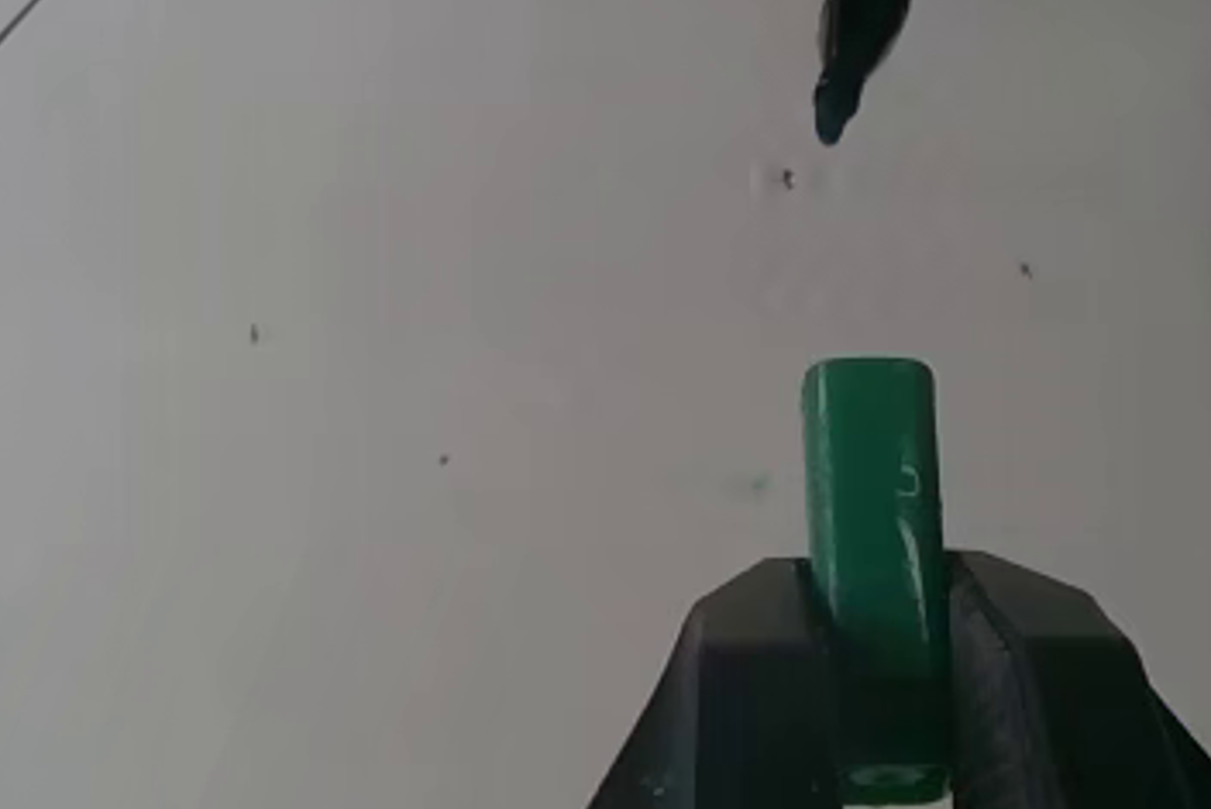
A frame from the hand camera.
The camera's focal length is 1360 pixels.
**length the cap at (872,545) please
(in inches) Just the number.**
1.3

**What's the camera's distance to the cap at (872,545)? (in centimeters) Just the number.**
9.7

